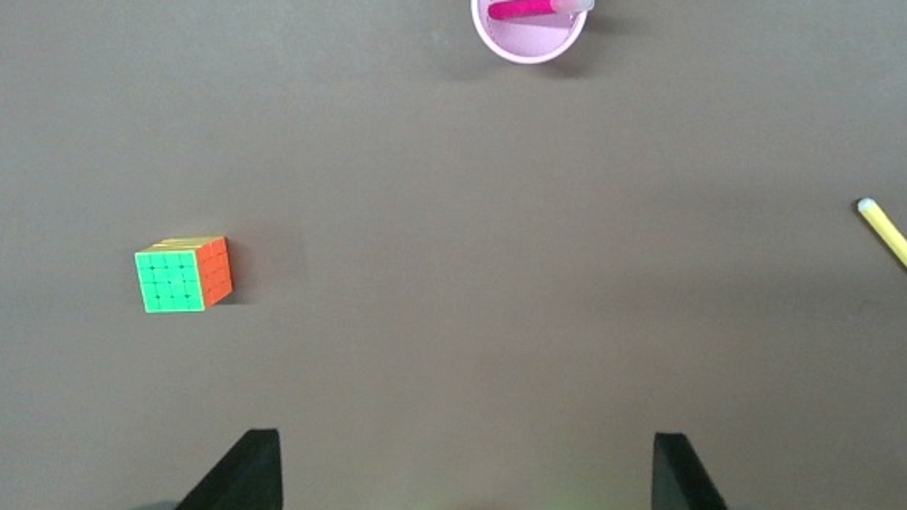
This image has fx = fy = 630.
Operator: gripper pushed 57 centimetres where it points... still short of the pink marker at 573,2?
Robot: No.
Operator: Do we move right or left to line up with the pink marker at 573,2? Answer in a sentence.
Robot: In the photo, the pink marker at 573,2 is found to the right of the gripper.
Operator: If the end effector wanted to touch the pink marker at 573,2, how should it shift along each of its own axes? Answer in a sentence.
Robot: Go 5.9 centimetres to the right, 20.8 centimetres up and 33.0 centimetres forward.
